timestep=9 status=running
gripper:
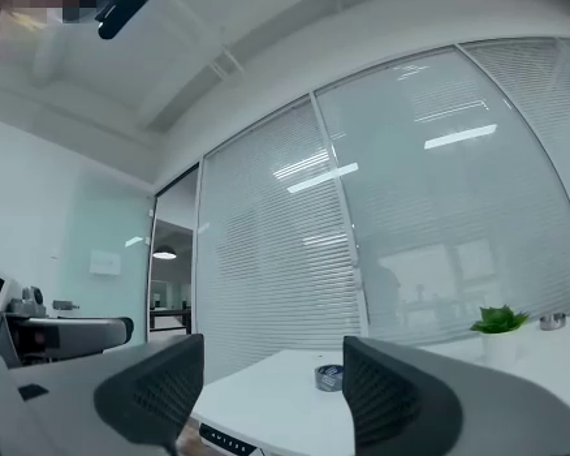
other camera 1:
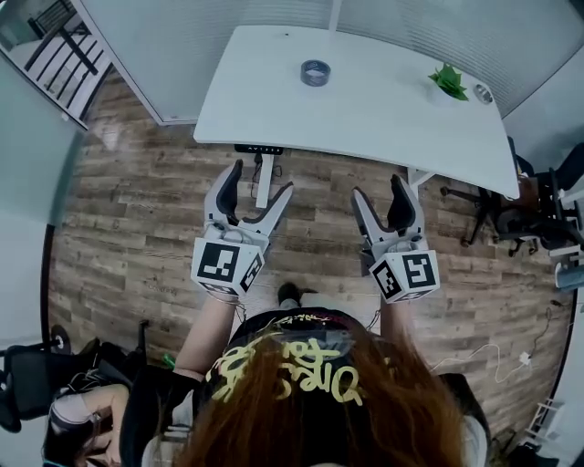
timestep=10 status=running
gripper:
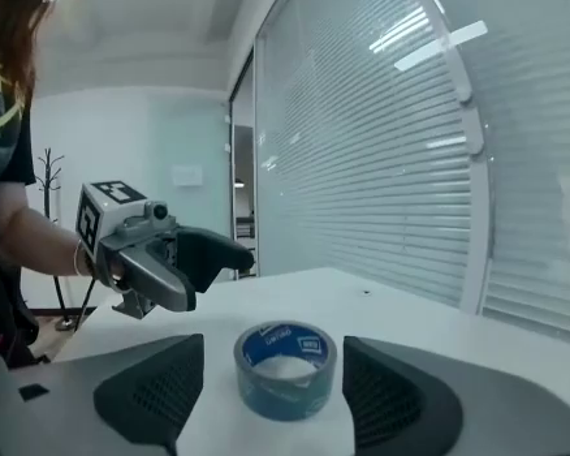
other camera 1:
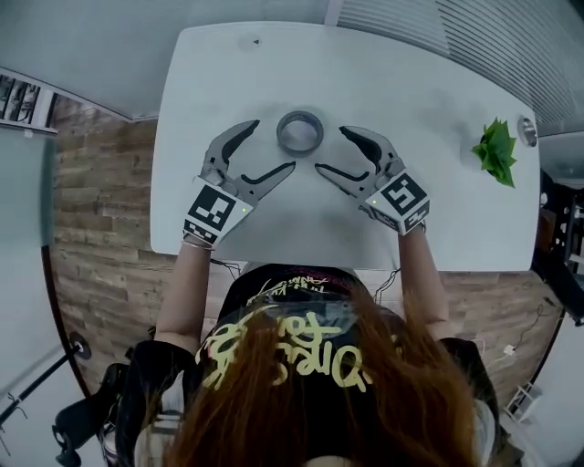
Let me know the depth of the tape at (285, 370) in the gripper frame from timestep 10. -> 0.5 ft
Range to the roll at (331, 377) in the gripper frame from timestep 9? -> 1.3 ft
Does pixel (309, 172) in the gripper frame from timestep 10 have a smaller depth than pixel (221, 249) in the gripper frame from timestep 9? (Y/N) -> Y
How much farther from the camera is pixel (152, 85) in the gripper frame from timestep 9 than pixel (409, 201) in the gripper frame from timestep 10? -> 4.7 ft
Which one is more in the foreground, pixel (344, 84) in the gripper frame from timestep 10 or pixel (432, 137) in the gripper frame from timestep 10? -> pixel (432, 137) in the gripper frame from timestep 10
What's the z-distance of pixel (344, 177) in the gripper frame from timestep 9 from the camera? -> 3.1 ft
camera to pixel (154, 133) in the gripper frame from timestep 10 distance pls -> 5.4 ft
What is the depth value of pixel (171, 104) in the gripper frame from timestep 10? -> 5.6 ft
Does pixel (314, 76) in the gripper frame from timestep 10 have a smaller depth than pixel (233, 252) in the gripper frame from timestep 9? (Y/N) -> Y
